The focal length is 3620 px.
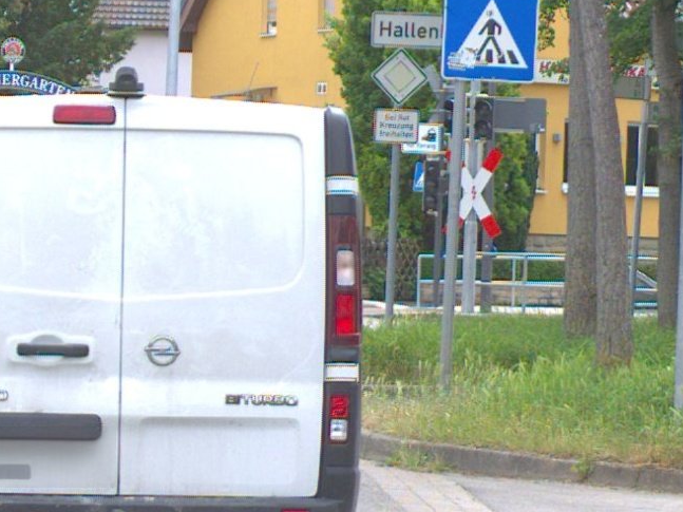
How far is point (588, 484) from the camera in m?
20.5

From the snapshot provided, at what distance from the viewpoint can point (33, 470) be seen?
43.4ft

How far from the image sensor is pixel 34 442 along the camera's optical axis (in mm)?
13135

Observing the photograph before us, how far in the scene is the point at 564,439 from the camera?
20974mm

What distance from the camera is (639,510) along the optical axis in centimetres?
1905

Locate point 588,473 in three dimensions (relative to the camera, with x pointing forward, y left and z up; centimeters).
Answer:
(2058, -140, -123)

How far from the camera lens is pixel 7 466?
13.2 metres

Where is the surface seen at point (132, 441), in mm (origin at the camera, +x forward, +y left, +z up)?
(13103, 757, -671)

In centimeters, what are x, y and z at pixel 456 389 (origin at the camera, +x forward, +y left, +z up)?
(2330, -74, -85)

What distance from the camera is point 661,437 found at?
2069 centimetres

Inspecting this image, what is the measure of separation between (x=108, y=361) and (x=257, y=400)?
59 cm

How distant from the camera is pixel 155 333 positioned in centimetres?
1316

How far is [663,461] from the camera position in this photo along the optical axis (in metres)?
20.4
